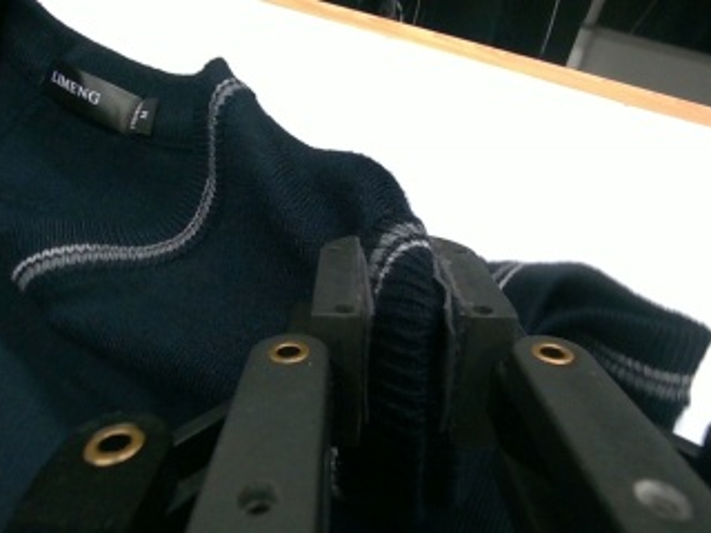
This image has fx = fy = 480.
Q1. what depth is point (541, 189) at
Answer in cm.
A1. Roughly 26.9 cm.

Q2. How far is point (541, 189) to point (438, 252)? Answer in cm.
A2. That's roughly 19.3 cm.

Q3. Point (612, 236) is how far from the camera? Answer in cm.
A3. Roughly 24.3 cm from the viewpoint.

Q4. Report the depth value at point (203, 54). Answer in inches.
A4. 14.4 in or so.

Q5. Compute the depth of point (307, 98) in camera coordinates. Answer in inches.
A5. 12.9 in.

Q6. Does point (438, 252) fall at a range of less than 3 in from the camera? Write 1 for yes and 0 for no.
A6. 0

